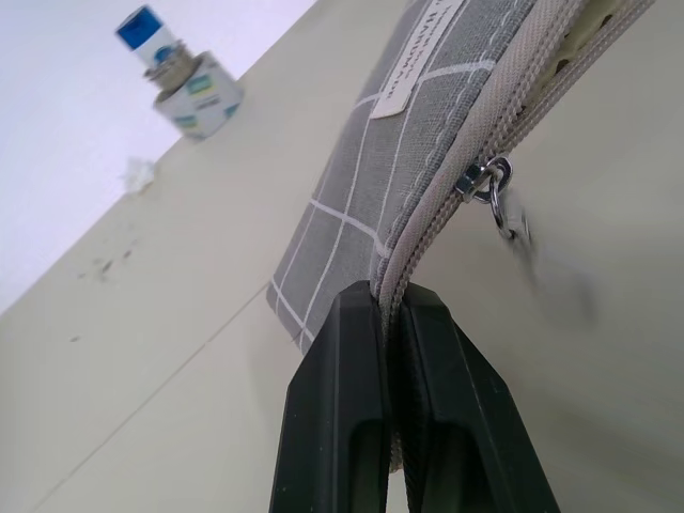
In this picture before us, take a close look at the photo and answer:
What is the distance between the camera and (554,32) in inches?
2.79

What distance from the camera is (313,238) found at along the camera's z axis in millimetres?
156

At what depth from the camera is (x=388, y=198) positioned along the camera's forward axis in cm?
9.9

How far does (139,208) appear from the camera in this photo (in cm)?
51.3

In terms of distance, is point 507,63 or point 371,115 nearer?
point 507,63

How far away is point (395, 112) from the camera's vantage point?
11.7cm

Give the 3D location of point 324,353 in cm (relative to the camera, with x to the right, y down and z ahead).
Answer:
(-0.3, 1.6, 6.9)

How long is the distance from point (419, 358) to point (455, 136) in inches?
1.65

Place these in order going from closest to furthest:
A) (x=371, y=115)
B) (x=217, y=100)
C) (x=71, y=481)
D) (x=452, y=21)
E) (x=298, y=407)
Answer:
(x=298, y=407), (x=452, y=21), (x=371, y=115), (x=71, y=481), (x=217, y=100)

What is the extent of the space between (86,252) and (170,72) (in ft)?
0.82

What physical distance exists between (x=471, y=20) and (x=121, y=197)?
1.953 feet

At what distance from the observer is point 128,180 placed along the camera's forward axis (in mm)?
533

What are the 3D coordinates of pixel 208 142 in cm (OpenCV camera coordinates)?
(-15.7, -13.5, 49.9)

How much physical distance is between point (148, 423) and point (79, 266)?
0.35 meters

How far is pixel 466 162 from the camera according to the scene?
7.7 cm

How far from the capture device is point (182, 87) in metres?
0.47

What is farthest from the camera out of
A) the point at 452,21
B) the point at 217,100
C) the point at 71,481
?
the point at 217,100

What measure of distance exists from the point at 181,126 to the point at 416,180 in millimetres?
491

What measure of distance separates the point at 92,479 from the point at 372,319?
0.28m

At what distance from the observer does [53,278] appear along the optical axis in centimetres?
55.4

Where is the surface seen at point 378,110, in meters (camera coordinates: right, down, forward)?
(0.011, -0.045, 0.131)

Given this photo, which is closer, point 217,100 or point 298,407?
point 298,407

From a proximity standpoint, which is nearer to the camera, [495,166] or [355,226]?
[495,166]
